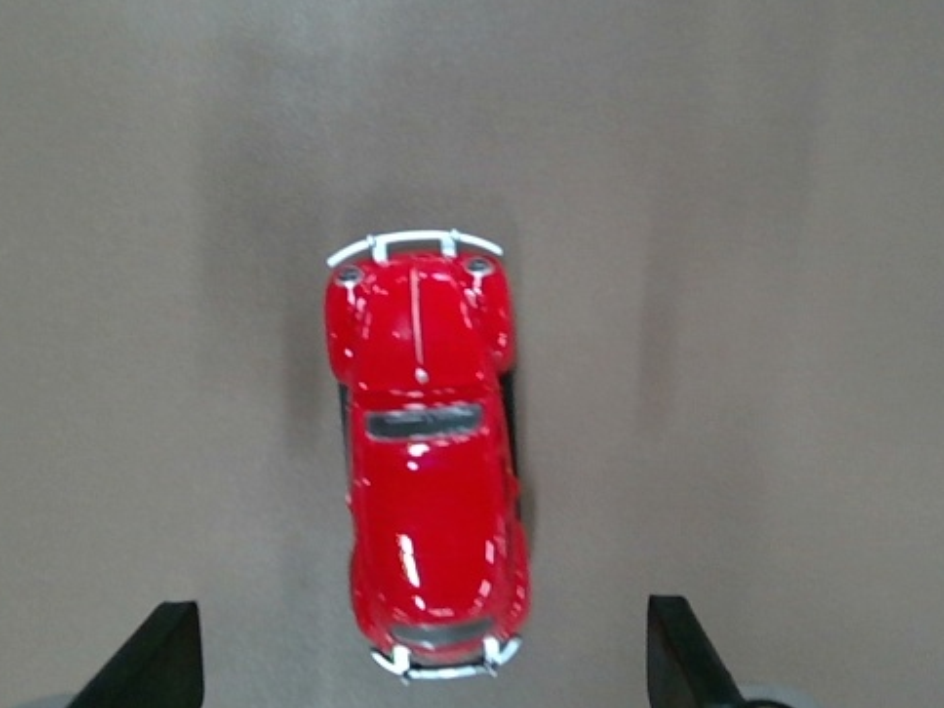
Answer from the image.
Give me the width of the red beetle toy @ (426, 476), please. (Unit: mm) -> Just about 38 millimetres.
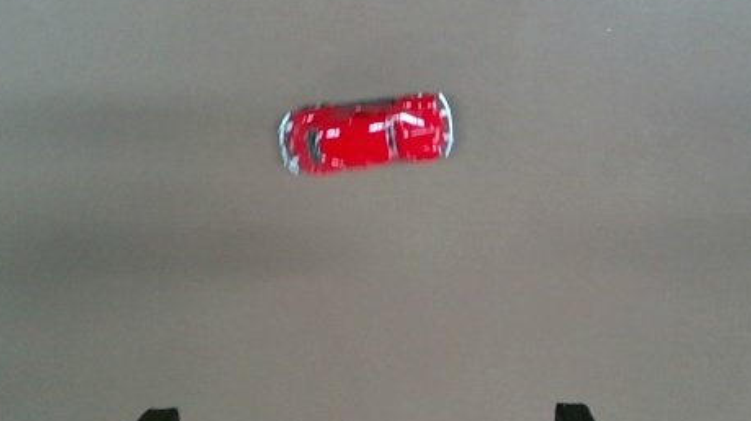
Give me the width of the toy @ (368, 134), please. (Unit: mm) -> Just about 44 millimetres.
